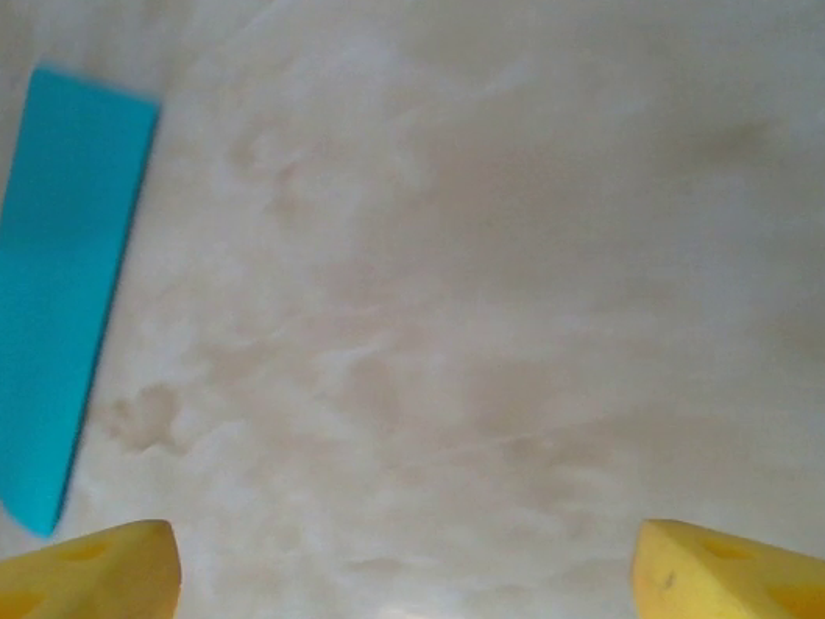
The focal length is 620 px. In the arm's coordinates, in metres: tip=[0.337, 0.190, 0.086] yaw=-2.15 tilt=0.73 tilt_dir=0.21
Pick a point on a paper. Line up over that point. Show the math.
Paper: at (58, 329)
Spot straight below the gripper: (562, 465)
Offset right in the picture: about -0.224 m
Offset up in the picture: about 0.039 m
Picture right, in the arm's axes = (cos(yaw), sin(yaw)) = (cos(-2.15), sin(-2.15)) = (-0.547, -0.837)
Picture up, in the arm's axes = (-sin(yaw), cos(yaw)) = (0.837, -0.547)
Move = offset right * picture right + offset up * picture up = -0.224 * (-0.547, -0.837) + 0.039 * (0.837, -0.547) = (0.155, 0.166) m
Goal = tip + move = (0.337, 0.190) + (0.155, 0.166) = (0.492, 0.356) m
Distance to move = sqrt(0.155^2 + 0.166^2) = 0.227 m
Lined up before moving (within 0.02 m)? 0.227 >= 0.02, so no
